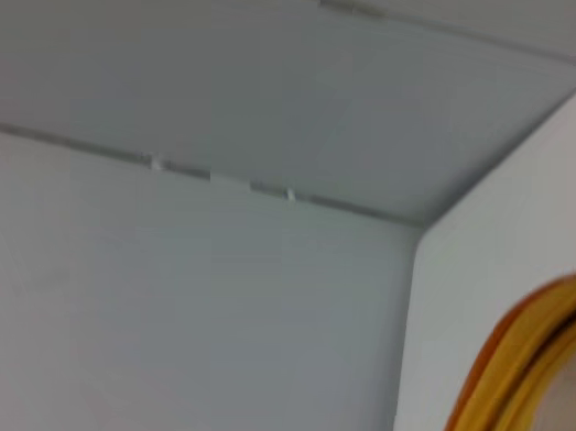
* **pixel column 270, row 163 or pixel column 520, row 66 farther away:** Pixel column 270, row 163
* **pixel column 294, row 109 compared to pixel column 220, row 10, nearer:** Pixel column 220, row 10
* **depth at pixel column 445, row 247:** 0.727 m
